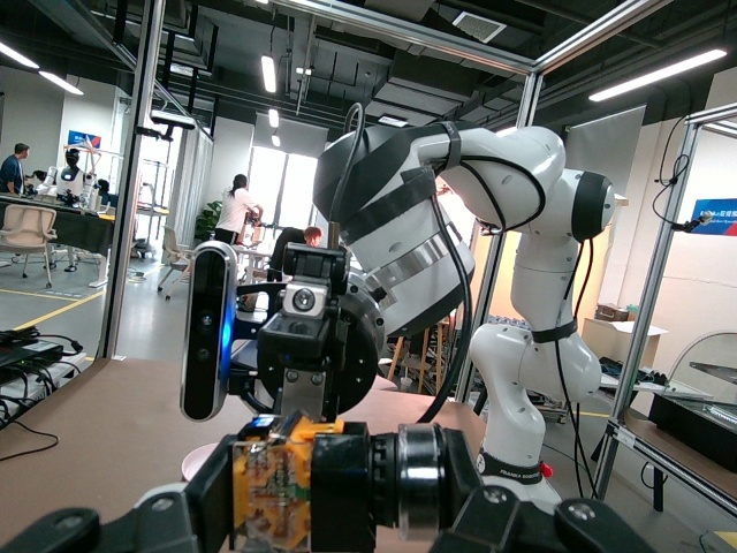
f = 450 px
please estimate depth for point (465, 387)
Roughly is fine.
Approx. 63 in.
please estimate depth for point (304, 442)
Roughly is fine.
Approx. 5 in.
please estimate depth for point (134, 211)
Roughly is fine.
Approx. 52 in.
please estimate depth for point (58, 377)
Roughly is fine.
Approx. 45 in.
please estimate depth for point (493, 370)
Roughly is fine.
Approx. 35 in.
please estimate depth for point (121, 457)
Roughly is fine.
Approx. 35 in.
